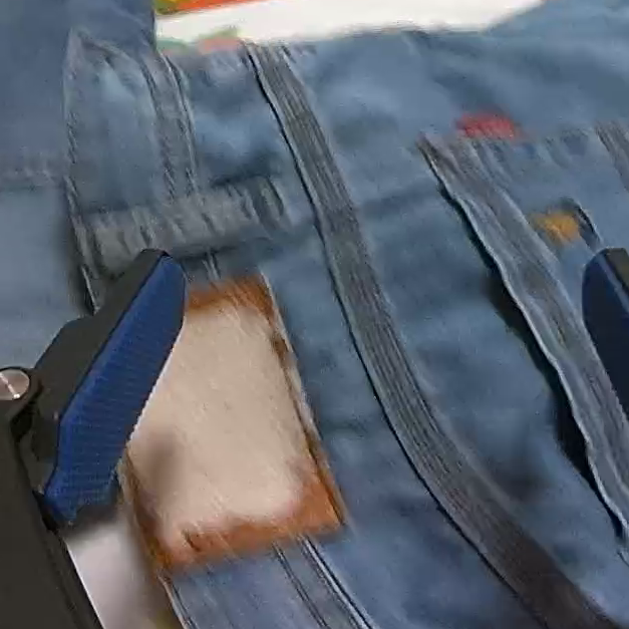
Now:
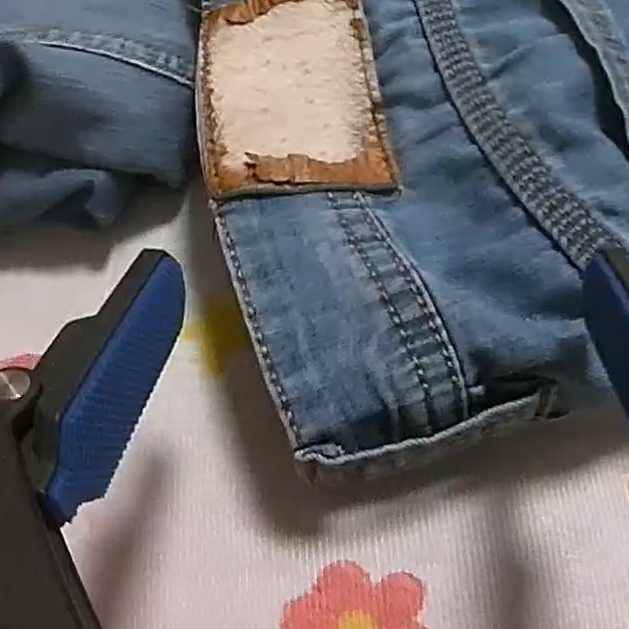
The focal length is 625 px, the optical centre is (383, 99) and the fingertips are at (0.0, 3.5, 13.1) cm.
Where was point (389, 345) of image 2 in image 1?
out of view
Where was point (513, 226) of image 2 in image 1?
[472, 567]
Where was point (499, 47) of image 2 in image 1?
[444, 363]
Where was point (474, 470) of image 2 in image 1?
out of view
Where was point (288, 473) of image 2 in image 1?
out of view
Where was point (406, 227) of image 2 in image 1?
[361, 570]
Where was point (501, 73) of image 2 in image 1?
[448, 399]
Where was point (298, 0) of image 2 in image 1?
[205, 310]
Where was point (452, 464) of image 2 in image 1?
out of view
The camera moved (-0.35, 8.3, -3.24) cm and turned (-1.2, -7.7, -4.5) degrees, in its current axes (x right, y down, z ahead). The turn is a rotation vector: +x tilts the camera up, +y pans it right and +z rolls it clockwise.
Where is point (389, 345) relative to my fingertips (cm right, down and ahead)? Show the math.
In image 1: out of view, so can't triangulate
Depth by eye ≈ 12.0 cm
Right of the camera ≈ 0.1 cm
Down from the camera ≈ 5.0 cm
Offset = (right, down, depth) - fingertips = (0.1, 5.0, 12.0) - (0.0, 3.5, 13.1) = (0.1, 1.5, -1.1) cm
Is that point where the fingertips would close? maybe
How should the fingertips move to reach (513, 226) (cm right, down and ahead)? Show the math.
In image 1: (472, 567)
Lens distortion: too large to triangulate
Depth by eye ≈ 14.5 cm
Right of the camera = (x - centre x) * depth / focal length = (513 - 383) * 14.5 / 625 = 3.0 cm
Down from the camera = (y - centre y) * depth / focal length = (226 - 99) * 14.5 / 625 = 2.9 cm
Offset = (right, down, depth) - fingertips = (3.0, 2.9, 14.5) - (0.0, 3.5, 13.1) = (3.0, -0.6, 1.4) cm
Is that point where the fingertips would close? maybe
